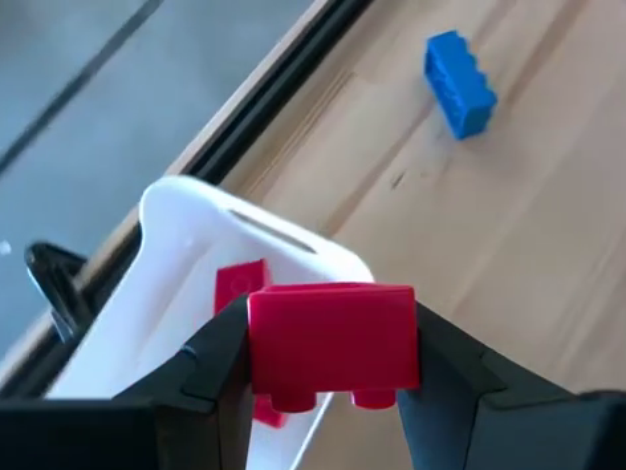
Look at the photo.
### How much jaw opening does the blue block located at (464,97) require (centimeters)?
approx. 3.3 cm

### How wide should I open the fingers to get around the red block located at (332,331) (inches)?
approx. 0.8 in

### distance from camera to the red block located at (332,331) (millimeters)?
approx. 81 mm

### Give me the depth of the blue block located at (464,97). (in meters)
approx. 0.267 m

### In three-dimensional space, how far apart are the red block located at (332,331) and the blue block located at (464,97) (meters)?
approx. 0.238 m

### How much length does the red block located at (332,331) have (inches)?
approx. 1.2 in

